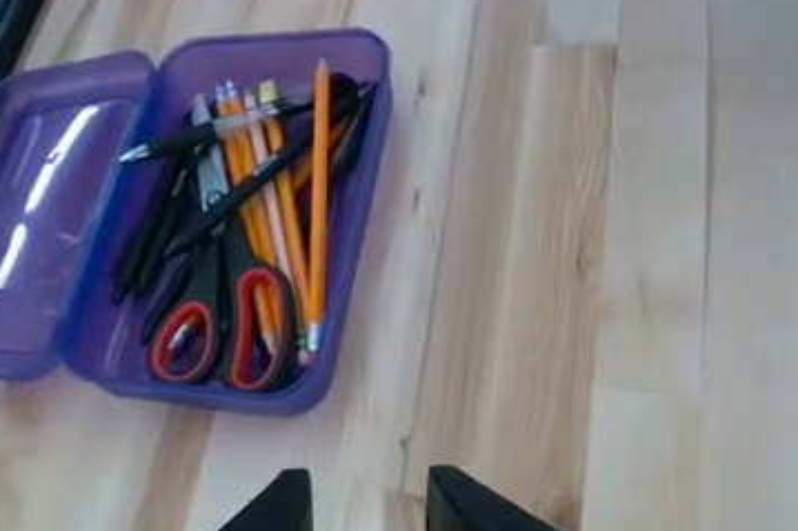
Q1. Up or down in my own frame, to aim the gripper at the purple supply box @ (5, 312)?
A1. Down.

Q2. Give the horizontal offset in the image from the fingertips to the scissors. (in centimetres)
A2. Left 6.2 cm.

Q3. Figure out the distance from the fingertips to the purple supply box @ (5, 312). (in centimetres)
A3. About 36.6 cm.

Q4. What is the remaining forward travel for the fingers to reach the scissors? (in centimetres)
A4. About 25.5 cm.

